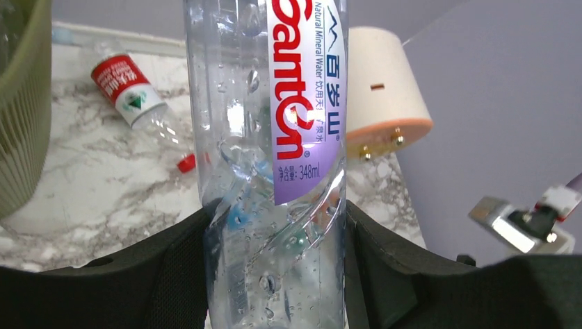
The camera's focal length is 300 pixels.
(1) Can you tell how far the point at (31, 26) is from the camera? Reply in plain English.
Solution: 17.1 cm or so.
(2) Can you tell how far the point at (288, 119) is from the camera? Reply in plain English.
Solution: 8.6 cm or so.
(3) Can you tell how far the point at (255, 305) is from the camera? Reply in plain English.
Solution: 9.4 cm or so.
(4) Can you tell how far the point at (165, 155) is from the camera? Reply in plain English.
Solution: 48.9 cm or so.
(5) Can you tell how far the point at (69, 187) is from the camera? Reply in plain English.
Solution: 40.6 cm or so.
